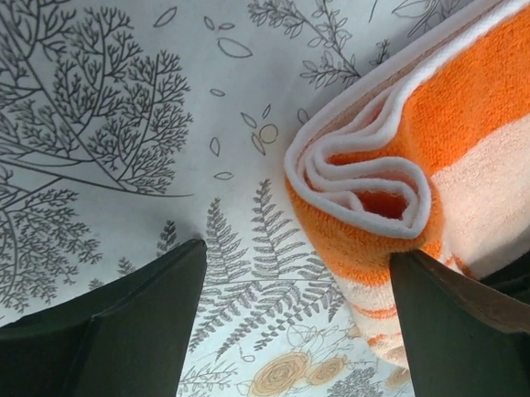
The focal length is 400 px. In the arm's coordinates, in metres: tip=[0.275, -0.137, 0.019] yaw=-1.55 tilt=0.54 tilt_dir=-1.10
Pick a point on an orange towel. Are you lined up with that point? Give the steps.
Orange towel: at (453, 155)
Where the gripper would land: (275, 220)
Error right in the picture ≈ 0.076 m
Error up in the picture ≈ 0.017 m
Picture right, in the arm's axes = (cos(yaw), sin(yaw)) = (cos(-1.55), sin(-1.55)) = (0.021, -1.000)
Picture up, in the arm's axes = (-sin(yaw), cos(yaw)) = (1.000, 0.021)
Move = error right × picture right + error up × picture up = 0.076 × (0.021, -1.000) + 0.017 × (1.000, 0.021) = (0.019, -0.076) m
New position = tip + move = (0.275, -0.137) + (0.019, -0.076) = (0.294, -0.213) m
Length of the move = √(0.019² + (-0.076)²) = 0.078 m
Lined up (within 0.02 m)? 0.078 ≥ 0.02, so no
